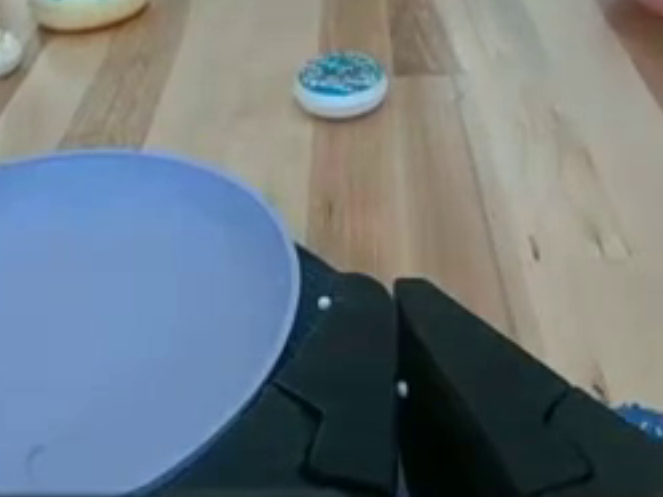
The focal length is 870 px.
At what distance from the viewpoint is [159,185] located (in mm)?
373

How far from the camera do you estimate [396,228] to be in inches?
14.68

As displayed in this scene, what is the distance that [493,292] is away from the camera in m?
0.338

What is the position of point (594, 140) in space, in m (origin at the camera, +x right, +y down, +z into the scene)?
(0.126, -0.053, 0.417)

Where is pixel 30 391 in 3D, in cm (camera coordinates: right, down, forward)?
(-10.3, 4.8, 29.9)

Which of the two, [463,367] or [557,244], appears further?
[557,244]

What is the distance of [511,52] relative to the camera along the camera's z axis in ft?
1.615

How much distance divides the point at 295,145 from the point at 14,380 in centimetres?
18.5

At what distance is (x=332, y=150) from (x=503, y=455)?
364mm

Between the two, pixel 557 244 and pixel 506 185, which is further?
pixel 506 185

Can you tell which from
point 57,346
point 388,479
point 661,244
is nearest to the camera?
point 388,479

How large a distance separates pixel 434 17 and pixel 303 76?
125 mm

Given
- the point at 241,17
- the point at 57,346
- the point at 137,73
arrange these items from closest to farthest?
the point at 57,346
the point at 137,73
the point at 241,17

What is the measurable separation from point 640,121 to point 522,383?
38.2cm

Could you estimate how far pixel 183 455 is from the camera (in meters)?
0.260

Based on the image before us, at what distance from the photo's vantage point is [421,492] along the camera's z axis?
90mm

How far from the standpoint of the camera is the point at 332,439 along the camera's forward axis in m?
0.067

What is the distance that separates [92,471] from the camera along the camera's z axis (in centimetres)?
26.9

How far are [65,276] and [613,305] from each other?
8.33 inches

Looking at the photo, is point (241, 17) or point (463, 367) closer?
point (463, 367)

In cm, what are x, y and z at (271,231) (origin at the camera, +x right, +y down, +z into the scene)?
(-2.4, -0.7, 33.6)

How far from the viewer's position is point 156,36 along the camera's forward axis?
542 millimetres
